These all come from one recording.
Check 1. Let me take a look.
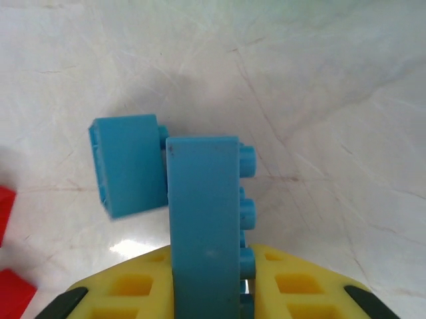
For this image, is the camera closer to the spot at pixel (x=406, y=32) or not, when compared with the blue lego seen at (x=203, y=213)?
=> nope
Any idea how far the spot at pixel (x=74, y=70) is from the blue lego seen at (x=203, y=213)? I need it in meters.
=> 0.090 meters
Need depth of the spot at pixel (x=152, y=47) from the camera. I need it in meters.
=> 0.109 meters
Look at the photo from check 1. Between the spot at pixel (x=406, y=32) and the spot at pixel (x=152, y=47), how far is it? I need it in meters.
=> 0.099 meters
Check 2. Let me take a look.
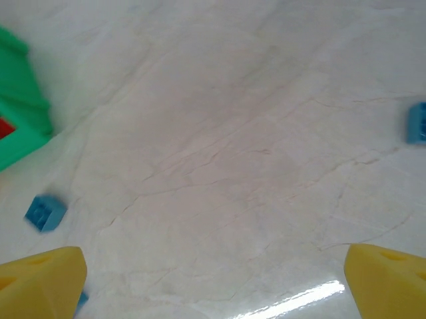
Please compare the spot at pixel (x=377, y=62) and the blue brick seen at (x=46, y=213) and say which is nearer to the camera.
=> the spot at pixel (x=377, y=62)
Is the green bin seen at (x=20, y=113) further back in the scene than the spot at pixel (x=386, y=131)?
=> yep
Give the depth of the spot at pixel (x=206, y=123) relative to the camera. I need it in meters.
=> 0.271 meters
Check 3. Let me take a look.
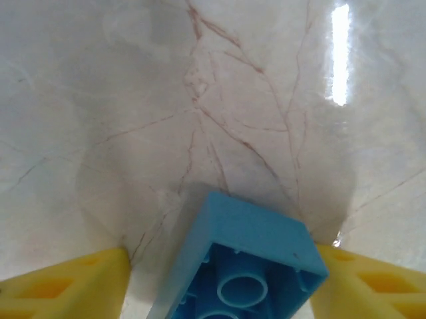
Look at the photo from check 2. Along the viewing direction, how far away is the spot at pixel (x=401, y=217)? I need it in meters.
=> 0.219 meters
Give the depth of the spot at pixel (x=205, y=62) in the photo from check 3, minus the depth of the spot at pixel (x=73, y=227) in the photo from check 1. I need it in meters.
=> -0.058 meters
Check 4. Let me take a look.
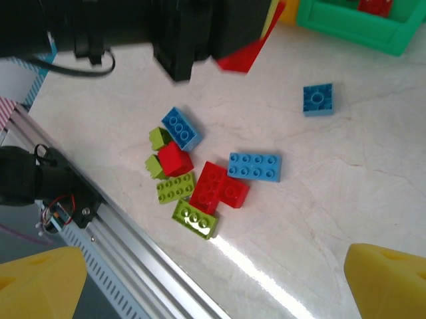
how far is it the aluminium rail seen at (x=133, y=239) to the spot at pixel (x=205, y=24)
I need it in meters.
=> 0.363 meters
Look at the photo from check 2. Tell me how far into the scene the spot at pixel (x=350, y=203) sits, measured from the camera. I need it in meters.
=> 0.230 meters
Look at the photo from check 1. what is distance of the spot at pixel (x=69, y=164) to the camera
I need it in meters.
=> 0.119 meters
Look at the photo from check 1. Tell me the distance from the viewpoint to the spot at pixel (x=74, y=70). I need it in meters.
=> 0.114 meters
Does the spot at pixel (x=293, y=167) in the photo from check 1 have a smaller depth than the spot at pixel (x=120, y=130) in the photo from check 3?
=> nope
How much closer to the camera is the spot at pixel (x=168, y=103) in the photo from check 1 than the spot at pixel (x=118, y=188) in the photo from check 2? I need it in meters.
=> 0.184 meters
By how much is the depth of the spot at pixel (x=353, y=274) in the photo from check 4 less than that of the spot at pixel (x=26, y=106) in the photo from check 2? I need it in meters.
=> 0.200 meters
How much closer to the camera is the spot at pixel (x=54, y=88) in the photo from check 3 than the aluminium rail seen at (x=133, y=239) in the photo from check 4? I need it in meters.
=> 0.347 meters
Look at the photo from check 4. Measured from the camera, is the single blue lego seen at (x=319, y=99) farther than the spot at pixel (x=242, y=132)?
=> nope
